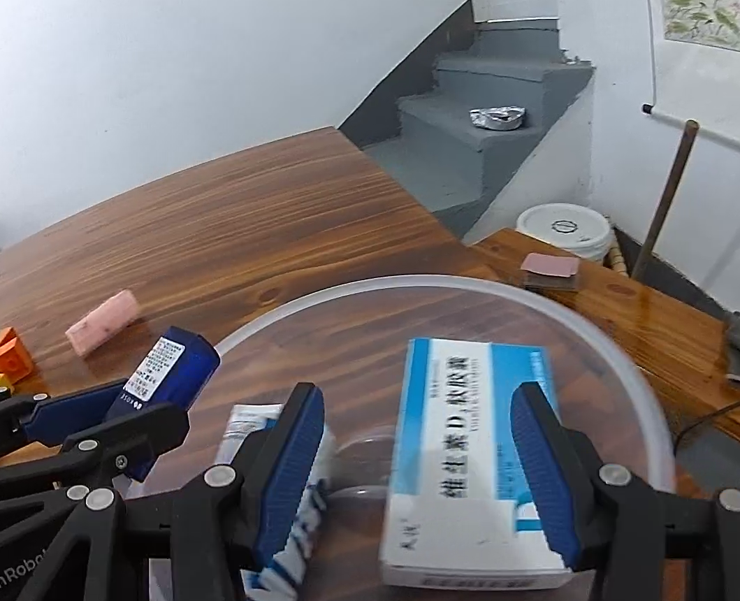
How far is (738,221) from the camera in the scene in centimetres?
73.9

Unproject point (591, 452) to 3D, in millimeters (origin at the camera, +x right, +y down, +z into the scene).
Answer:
(47, 33, 80)

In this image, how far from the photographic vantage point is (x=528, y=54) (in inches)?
57.28

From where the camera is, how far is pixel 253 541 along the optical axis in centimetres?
6.8

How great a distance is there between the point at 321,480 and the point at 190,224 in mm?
434

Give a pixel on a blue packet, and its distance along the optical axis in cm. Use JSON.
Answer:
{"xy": [285, 567], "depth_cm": 13.4}

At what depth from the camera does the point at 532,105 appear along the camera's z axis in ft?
3.95

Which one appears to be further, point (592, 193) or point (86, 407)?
point (592, 193)

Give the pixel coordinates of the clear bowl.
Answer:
(627, 365)

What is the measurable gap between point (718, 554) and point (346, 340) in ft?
0.72

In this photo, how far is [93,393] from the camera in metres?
0.15

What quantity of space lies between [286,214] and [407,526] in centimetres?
39.5

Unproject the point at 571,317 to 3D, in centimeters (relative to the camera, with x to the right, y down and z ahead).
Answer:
(9.8, 0.9, 19.3)

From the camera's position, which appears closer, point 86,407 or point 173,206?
point 86,407

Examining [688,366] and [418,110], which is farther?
[418,110]

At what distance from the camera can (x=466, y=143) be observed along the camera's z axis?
4.295ft

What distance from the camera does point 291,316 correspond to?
0.25 metres

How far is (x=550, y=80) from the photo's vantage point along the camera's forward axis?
1116 millimetres

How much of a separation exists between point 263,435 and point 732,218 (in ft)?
3.73
